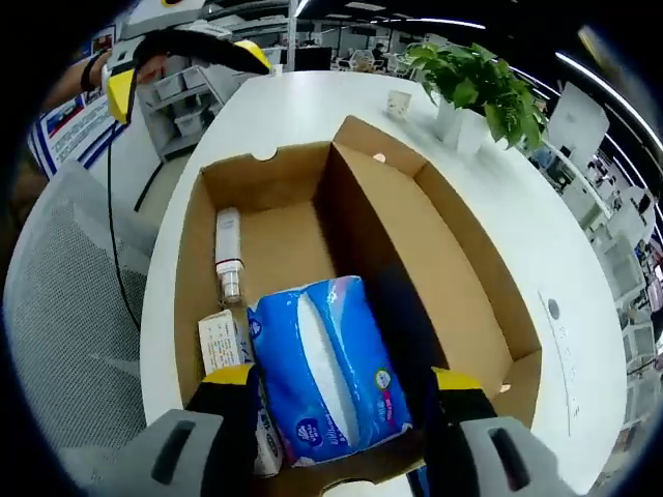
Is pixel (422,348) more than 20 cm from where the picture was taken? No
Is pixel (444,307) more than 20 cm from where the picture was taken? No
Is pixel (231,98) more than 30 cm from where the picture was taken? Yes
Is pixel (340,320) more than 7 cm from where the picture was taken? Yes
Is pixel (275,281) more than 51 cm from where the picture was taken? No
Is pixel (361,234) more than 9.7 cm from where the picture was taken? Yes
